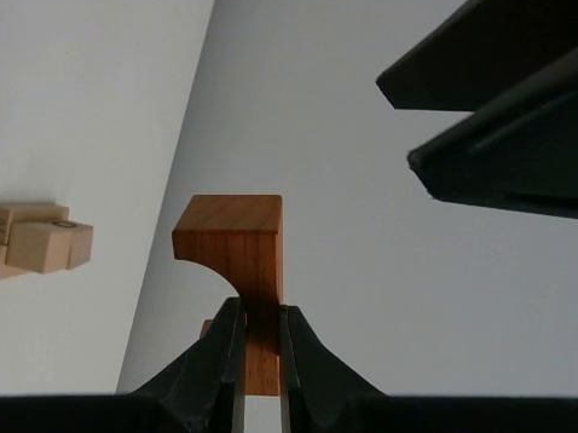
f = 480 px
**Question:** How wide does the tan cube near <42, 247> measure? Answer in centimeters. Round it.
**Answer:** 3 cm

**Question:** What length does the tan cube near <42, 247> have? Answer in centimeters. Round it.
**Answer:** 6 cm

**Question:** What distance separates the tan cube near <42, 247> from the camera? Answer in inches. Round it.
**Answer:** 13 in

